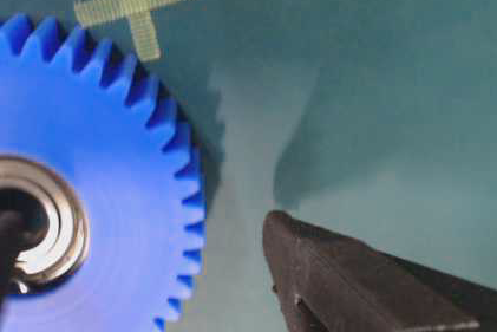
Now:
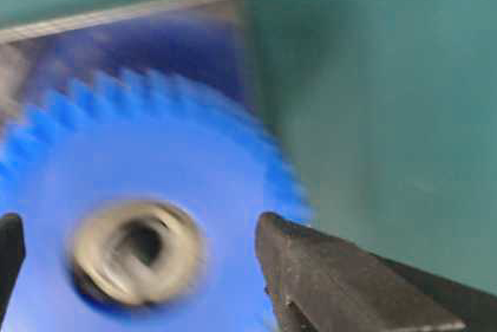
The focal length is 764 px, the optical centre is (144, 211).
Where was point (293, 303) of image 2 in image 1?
on the gripper
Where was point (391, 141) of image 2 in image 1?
out of view
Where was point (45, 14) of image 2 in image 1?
out of view
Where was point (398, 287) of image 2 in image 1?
on the gripper
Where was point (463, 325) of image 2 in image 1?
on the gripper
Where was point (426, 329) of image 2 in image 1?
on the gripper
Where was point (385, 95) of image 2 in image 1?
out of view
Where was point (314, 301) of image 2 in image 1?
on the gripper
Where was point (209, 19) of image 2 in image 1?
out of view
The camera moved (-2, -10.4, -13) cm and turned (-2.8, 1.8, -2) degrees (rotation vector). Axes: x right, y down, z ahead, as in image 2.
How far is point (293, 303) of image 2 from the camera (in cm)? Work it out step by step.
Same point in image 1: it moves with the camera, so can't triangulate
Depth by eye: about 14.3 cm
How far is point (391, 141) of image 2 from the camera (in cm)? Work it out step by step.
Same point in image 1: out of view, so can't triangulate
Depth by eye: about 23.6 cm
